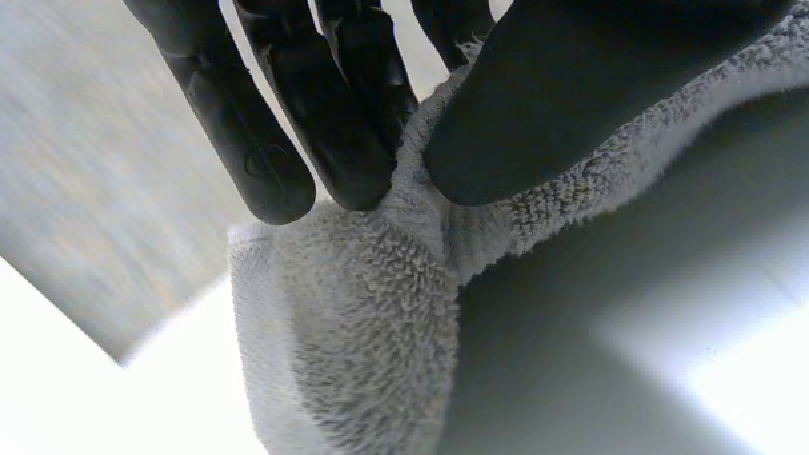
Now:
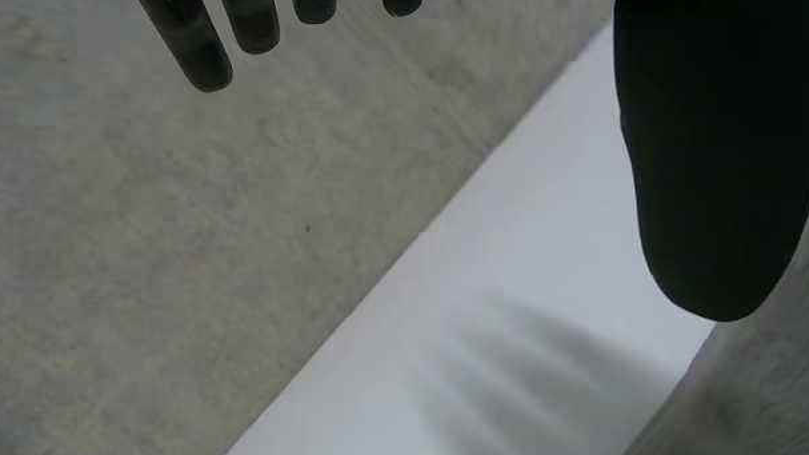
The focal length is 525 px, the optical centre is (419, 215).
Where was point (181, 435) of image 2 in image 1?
[167, 269]
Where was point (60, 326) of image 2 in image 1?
[77, 148]
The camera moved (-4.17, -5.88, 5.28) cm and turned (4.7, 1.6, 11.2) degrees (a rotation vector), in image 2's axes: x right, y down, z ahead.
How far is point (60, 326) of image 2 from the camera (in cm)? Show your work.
Same point in image 1: (77, 148)
Lens distortion: small
Without the rotation = (77, 148) rotated by (-4.7, -1.6, -11.2) degrees = (54, 260)
Parallax in y = 260 - 326 = -66 px
Pixels from centre = 260 - 215 = 45 px
Depth = (focal length * move down - pixels from centre * move ahead) / parallax = (525 * (-5.88) - 45 * 5.28) / (-66) = (-3087 - 237.6) / (-66) = -3324.6 / (-66) = 50.4 cm
